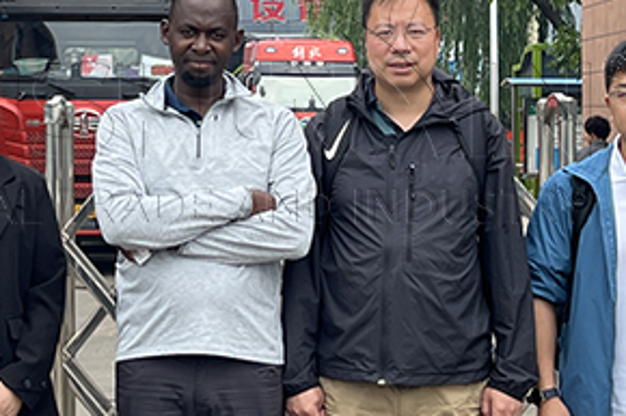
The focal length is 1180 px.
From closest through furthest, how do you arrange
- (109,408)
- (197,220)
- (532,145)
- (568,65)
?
(197,220) < (109,408) < (532,145) < (568,65)

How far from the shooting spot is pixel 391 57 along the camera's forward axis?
3.24 meters

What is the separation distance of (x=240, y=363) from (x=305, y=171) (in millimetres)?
540

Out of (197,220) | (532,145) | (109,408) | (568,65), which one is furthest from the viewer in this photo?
(568,65)

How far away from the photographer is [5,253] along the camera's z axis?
10.1ft

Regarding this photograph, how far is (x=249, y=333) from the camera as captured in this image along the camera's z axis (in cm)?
314

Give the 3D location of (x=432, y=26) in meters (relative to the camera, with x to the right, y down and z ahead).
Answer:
(0.33, -0.50, 3.28)

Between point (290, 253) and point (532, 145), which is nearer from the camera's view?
point (290, 253)

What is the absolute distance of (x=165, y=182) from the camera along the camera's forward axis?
3.22 m

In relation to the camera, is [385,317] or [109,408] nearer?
[385,317]

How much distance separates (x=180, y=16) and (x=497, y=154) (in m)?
0.95

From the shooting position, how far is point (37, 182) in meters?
3.20

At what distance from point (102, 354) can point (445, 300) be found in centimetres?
543

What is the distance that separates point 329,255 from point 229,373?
0.42 m

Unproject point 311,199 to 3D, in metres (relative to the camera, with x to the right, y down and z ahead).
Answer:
(0.00, -0.02, 3.15)

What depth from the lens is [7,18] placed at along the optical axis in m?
11.3

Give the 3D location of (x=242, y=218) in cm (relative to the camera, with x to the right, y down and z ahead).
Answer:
(-18, 3, 310)

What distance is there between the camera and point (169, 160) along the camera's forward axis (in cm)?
323

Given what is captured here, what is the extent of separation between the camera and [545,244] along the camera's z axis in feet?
10.6

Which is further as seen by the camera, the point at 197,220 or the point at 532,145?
the point at 532,145

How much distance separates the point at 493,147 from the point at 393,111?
0.29 metres

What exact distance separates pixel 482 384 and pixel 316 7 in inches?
890

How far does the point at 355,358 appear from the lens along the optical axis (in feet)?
10.5
